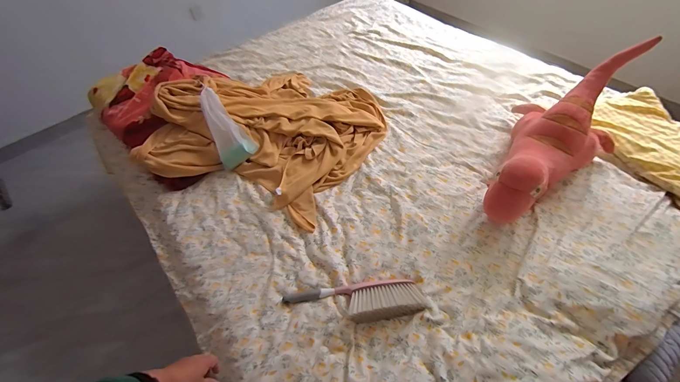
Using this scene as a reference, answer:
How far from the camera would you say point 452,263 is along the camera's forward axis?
2.865ft

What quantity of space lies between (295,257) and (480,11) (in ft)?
8.033

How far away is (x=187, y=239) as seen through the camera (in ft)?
3.215

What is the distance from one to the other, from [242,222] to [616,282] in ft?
3.324

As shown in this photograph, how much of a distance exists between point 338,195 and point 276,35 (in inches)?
42.46

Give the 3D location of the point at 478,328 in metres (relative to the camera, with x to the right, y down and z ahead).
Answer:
(0.329, 0.327, 0.743)

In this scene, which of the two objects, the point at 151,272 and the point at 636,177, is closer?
the point at 636,177

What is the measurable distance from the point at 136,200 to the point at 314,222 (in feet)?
2.149

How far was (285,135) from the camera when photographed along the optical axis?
1167 millimetres

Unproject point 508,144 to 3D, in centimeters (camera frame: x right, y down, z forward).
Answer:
(59.1, -16.4, 109.3)

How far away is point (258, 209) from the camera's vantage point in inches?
40.99

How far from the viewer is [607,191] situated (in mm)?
944

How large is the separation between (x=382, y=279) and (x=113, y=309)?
4.092 ft

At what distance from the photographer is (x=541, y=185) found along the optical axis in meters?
0.818

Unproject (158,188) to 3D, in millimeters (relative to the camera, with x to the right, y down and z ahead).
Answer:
(-649, -10, 1113)

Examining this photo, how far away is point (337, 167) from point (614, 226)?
818 mm

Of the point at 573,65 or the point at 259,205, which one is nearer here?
the point at 259,205

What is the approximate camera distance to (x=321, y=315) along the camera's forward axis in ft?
2.690

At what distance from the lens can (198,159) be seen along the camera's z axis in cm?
110.2

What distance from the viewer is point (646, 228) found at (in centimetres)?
82.8

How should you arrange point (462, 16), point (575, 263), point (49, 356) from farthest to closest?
point (462, 16), point (49, 356), point (575, 263)

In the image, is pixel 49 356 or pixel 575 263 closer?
pixel 575 263

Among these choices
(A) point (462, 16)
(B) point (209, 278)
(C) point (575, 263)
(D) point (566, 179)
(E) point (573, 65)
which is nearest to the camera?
(C) point (575, 263)
